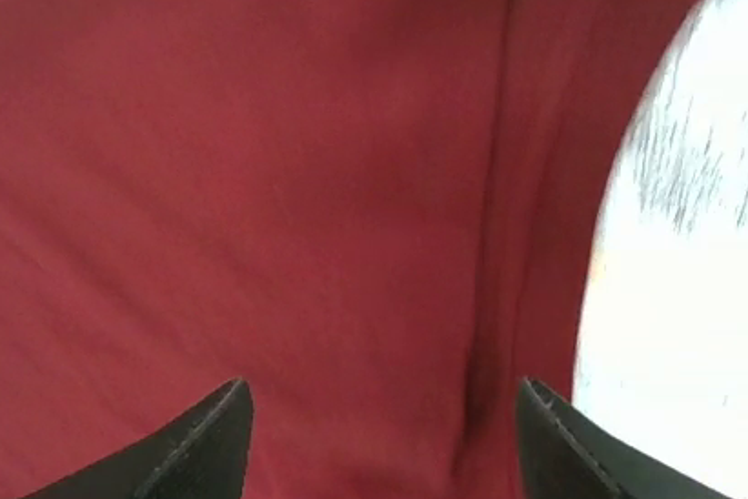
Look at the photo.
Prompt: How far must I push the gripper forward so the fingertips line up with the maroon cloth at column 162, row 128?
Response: Looks like 103 millimetres.

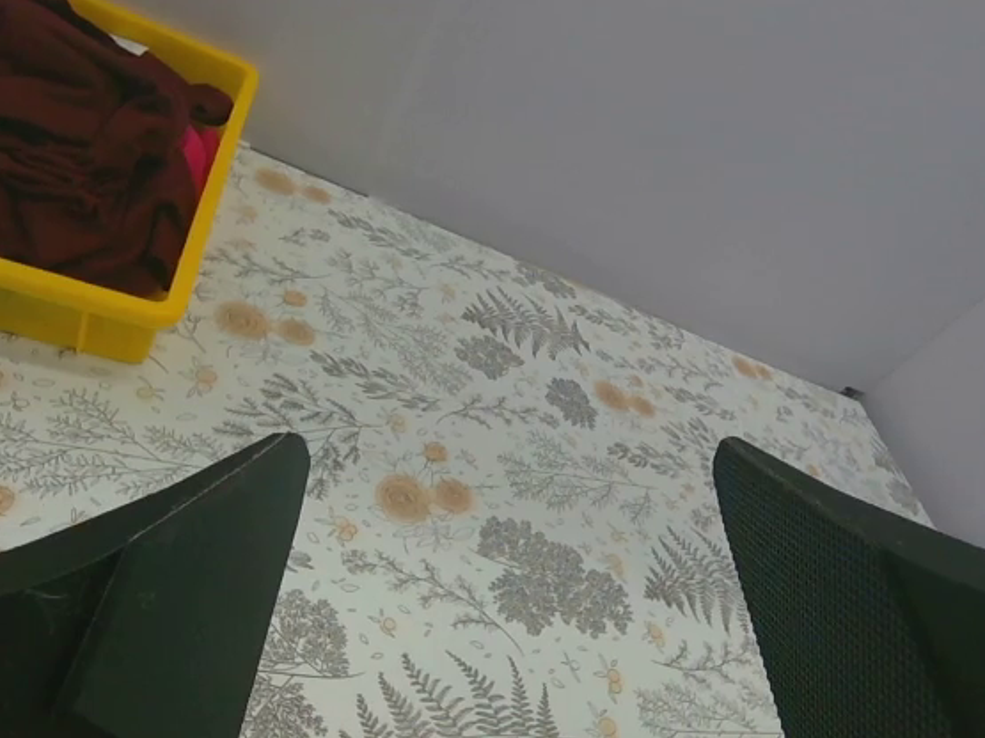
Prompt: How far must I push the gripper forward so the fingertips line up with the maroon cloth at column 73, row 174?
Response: Looks like 286 millimetres.

